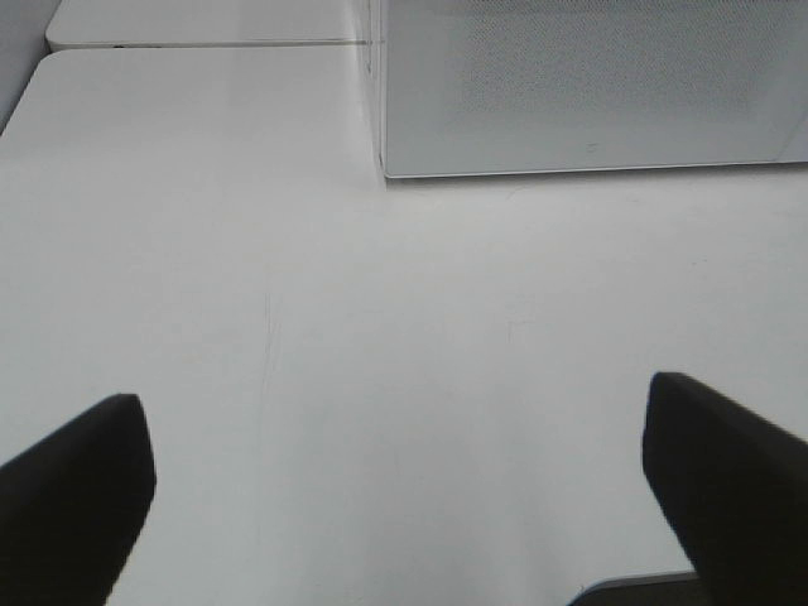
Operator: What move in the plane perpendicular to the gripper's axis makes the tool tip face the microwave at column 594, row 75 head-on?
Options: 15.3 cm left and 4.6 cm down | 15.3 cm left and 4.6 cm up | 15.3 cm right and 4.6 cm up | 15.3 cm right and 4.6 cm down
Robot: 15.3 cm right and 4.6 cm up
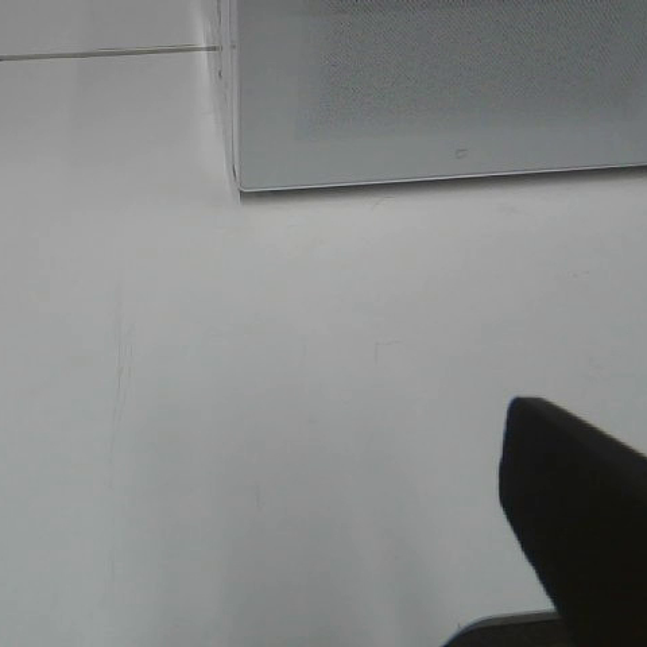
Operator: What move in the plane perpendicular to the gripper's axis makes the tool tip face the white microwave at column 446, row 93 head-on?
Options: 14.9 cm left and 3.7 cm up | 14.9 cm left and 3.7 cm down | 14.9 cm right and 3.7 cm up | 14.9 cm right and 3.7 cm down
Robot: 14.9 cm right and 3.7 cm up
